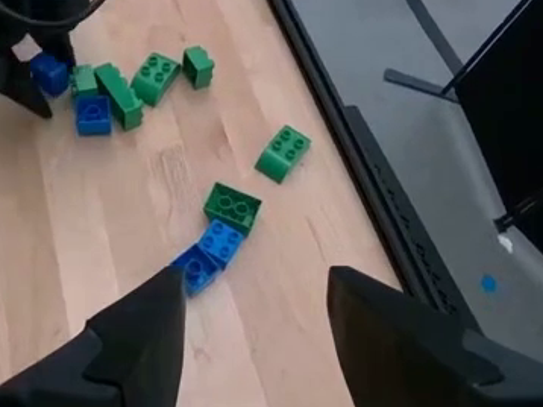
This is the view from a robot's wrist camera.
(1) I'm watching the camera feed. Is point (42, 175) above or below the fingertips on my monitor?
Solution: Point (42, 175) appears above the fingertips in the frame.
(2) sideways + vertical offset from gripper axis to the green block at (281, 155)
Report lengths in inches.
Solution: To center the green block at (281, 155) on the tool axis, the gripper moves 2.1 inches right and 2.8 inches down.
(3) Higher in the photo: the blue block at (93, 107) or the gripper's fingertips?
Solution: In the photo, the blue block at (93, 107) appears higher than the gripper's fingertips.
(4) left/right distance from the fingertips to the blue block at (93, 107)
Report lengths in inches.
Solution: Best guess: 5.2 inches left.
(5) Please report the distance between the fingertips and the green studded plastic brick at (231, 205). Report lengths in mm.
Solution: About 346 millimeters straight-line.
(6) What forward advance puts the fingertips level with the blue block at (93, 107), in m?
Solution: Approximately 0.390 meters.
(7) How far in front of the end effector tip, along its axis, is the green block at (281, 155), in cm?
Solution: The green block at (281, 155) is 37.9 centimeters ahead.
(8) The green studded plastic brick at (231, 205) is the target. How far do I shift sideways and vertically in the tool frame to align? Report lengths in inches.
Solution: Move the gripper 0.1 inches right and 4.2 inches down.
